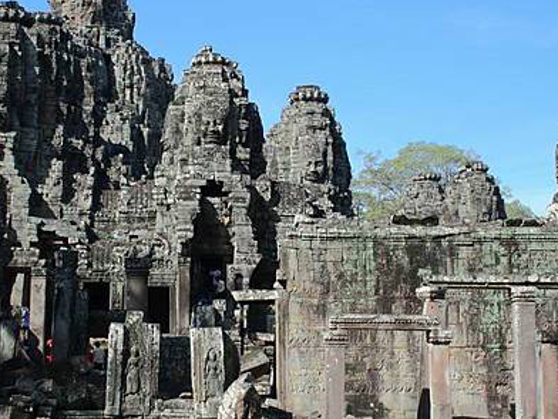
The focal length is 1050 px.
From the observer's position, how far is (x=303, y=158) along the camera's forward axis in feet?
133

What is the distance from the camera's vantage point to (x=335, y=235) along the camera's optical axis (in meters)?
17.4

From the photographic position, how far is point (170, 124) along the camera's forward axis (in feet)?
118

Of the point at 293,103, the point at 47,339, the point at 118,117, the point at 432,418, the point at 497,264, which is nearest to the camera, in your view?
the point at 432,418

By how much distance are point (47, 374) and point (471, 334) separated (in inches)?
288

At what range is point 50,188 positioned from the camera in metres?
42.7

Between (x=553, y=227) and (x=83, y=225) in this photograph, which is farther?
(x=83, y=225)

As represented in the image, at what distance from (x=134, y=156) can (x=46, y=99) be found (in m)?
8.65

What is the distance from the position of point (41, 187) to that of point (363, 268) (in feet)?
93.8

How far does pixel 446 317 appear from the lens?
17.1m

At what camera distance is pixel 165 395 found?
17742mm

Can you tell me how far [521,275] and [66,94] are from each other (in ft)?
128

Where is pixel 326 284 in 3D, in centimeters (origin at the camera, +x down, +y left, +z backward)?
(123, -78, -1731)

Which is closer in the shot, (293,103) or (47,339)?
(47,339)

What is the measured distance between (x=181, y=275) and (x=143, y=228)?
613cm

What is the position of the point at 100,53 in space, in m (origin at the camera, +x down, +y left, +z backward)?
(-9.05, 10.38, -60.55)

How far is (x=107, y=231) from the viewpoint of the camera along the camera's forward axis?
114ft

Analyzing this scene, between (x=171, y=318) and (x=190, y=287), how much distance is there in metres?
1.12

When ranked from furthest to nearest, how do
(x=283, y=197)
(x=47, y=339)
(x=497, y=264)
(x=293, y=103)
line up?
(x=293, y=103) → (x=283, y=197) → (x=47, y=339) → (x=497, y=264)

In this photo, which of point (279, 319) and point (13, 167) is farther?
point (13, 167)

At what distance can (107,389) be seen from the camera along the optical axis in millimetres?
15960

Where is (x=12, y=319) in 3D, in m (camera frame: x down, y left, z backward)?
(2.20, 5.32, -20.82)

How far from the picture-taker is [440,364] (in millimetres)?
14449
